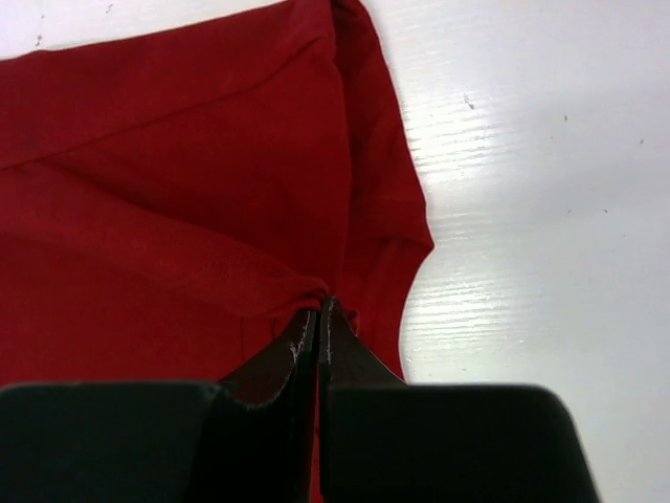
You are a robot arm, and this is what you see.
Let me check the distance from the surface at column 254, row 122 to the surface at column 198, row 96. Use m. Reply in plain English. Straight line: 0.032 m.
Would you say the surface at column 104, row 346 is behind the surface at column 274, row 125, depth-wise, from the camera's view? yes
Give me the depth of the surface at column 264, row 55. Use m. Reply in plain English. Roughly 0.209 m from the viewpoint.
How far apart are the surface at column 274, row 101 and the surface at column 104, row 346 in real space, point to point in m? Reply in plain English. Roughly 0.179 m in a straight line.
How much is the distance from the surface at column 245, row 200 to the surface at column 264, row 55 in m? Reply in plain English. Roughly 0.075 m in a straight line.
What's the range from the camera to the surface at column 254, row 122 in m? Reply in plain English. 0.216 m, roughly.
